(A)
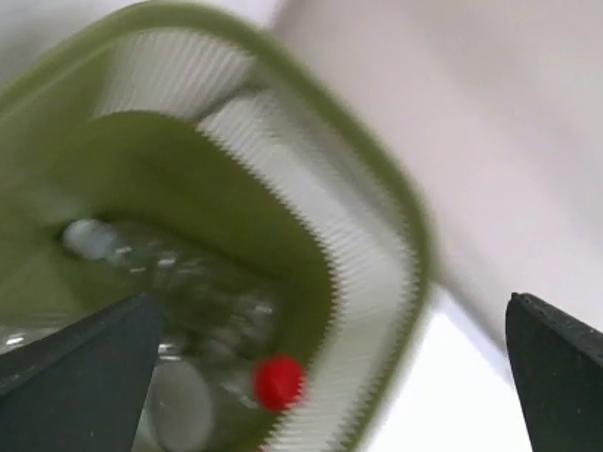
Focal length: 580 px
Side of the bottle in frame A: left.
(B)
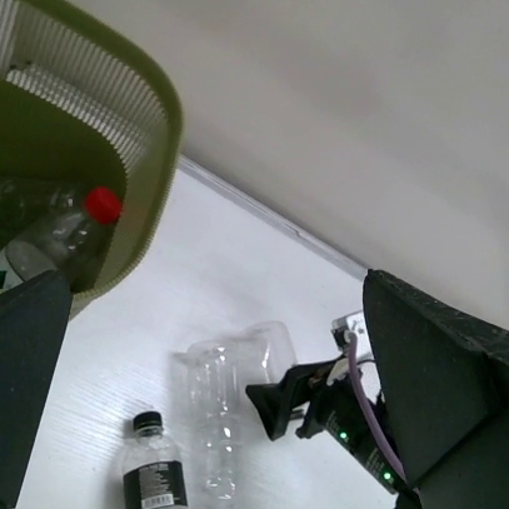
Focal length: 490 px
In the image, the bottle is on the left.
